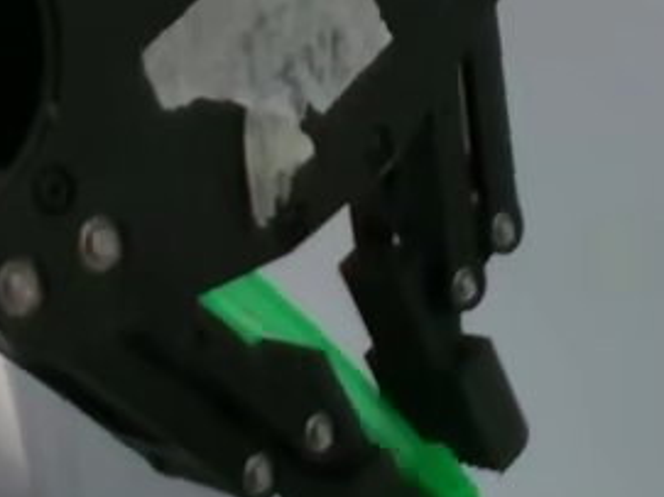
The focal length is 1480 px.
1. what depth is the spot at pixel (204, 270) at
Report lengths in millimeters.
109 mm
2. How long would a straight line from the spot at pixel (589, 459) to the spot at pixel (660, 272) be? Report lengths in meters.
0.063 m
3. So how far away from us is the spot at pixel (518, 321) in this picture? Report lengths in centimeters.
47.8 cm
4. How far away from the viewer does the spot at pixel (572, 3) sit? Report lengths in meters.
0.516 m
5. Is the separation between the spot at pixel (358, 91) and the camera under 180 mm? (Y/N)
Y
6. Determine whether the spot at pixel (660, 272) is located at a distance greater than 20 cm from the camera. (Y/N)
Y
